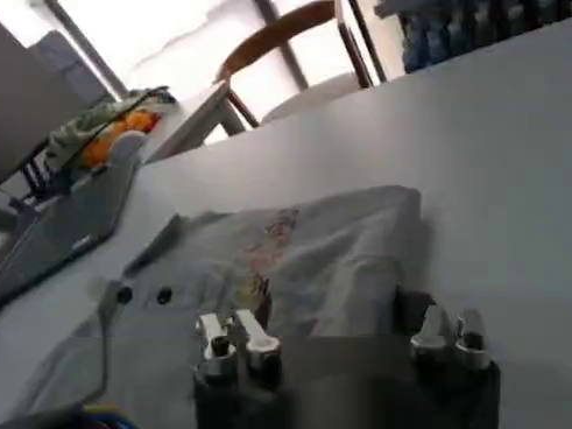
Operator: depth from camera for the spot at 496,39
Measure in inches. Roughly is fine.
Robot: I'd say 40in.
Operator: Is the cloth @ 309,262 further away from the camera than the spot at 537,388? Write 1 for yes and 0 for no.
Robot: 1
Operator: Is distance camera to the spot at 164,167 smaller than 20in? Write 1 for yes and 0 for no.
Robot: 0
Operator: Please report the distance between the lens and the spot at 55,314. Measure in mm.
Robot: Around 468mm.
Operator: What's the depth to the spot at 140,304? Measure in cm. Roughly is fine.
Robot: The spot at 140,304 sits about 34cm away.
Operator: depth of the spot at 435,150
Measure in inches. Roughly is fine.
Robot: 12in or so.
